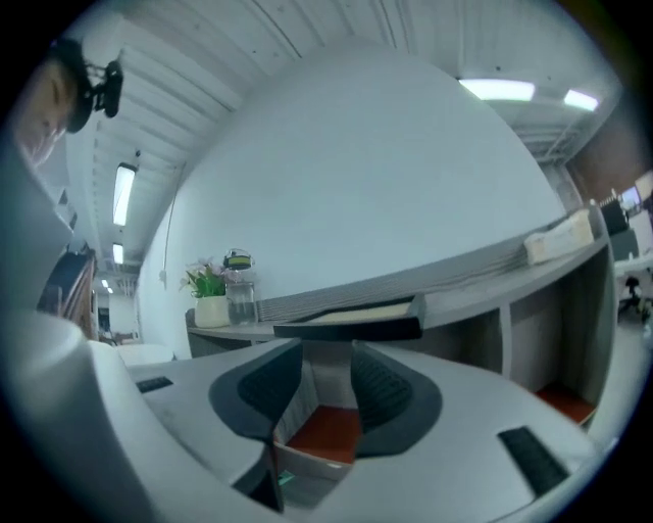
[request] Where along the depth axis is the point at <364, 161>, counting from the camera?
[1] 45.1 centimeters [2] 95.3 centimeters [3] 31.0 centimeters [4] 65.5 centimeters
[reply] 3
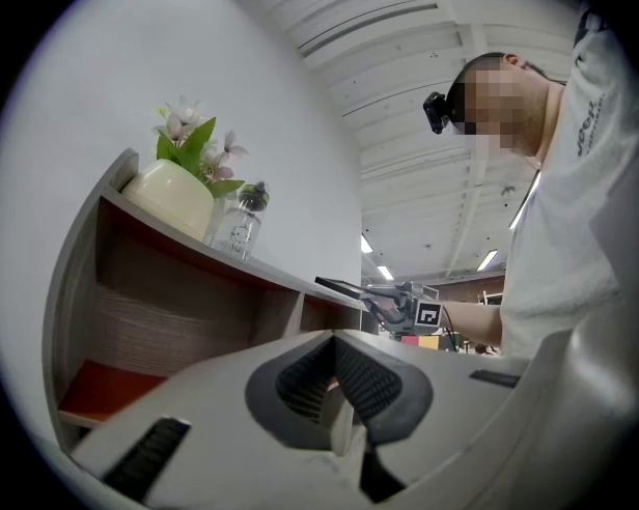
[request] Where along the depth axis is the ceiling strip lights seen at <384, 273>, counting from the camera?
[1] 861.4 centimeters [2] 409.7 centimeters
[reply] 2
